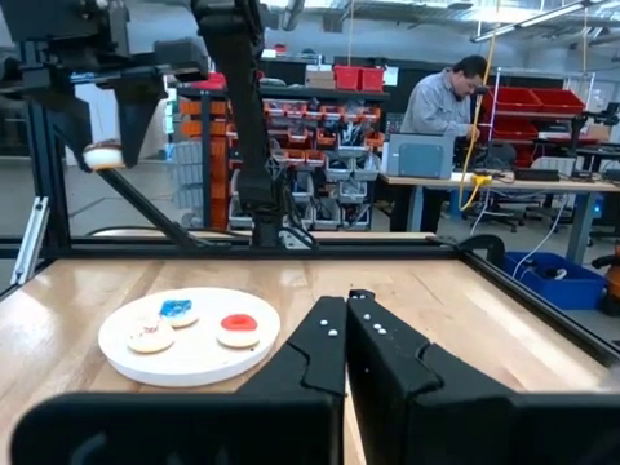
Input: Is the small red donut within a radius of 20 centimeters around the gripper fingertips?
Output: No.
